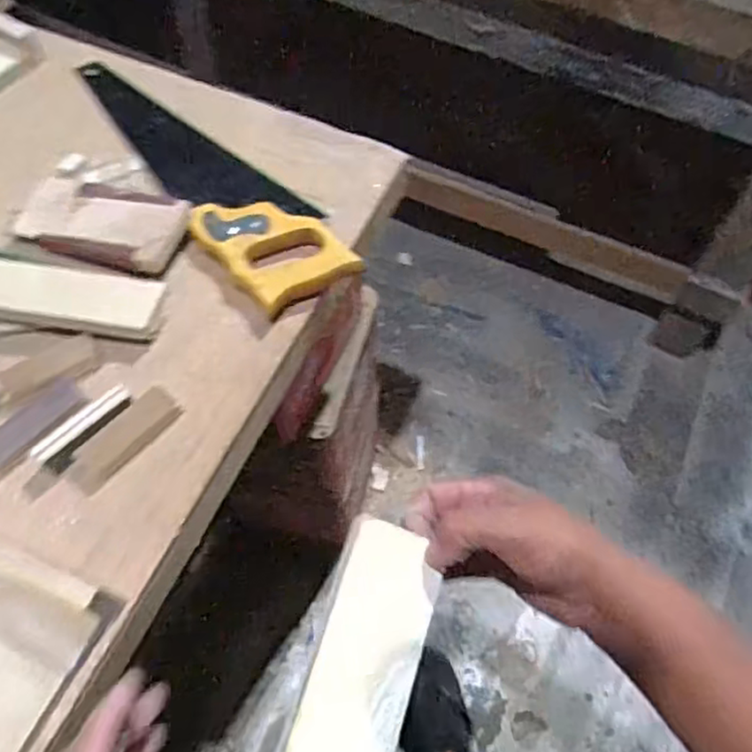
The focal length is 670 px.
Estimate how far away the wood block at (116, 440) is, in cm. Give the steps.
Edges: (72, 483), (171, 396)
True span ≈ 10.0 cm
Span in the image = √((171 - 72)² + (483 - 396)²) = 132 px
Depth = focal length · true span / span in the image = 670 · 10.0 / 132 = 50.8 cm
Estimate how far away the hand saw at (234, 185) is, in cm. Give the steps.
Edges: (90, 62), (310, 298)
True span ≈ 30.9 cm
Span in the image = √((310 - 90)² + (298 - 62)²) = 323 px
Depth = focal length · true span / span in the image = 670 · 30.9 / 323 = 64.1 cm
